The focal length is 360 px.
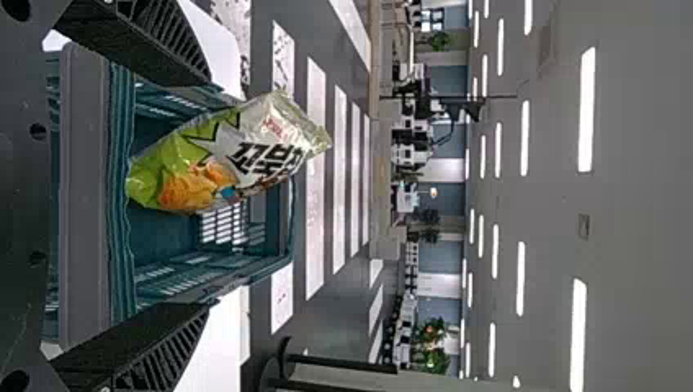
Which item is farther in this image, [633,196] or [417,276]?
[417,276]

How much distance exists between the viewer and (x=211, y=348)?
1.905ft

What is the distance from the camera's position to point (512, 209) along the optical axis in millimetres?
6808

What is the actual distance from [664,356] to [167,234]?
3289 mm

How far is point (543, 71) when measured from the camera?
5.11 meters

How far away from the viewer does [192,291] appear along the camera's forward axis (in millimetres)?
330

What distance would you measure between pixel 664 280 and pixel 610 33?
226.3cm

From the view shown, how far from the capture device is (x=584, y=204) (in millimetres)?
3686

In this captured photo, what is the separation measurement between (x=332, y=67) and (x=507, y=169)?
4.89 meters

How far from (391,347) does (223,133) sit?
9.57m

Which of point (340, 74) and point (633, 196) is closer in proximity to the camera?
point (633, 196)

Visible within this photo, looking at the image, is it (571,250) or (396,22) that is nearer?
(571,250)

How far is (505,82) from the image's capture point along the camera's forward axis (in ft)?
24.52

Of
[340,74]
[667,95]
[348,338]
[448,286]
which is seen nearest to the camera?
[667,95]

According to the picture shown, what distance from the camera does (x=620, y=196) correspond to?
301.6 cm

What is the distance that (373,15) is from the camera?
6283mm

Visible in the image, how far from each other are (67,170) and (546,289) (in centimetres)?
554.2

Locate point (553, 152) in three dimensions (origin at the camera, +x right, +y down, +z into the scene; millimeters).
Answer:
(2741, -554, 4675)

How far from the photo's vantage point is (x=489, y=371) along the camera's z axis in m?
8.32

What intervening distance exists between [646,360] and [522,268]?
3.45m

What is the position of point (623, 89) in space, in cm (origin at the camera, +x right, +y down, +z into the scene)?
(238.1, -90.8, 301.8)

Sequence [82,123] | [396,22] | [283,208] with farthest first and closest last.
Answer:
[396,22] → [283,208] → [82,123]

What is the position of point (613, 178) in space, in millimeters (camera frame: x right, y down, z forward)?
(2375, -138, 3123)
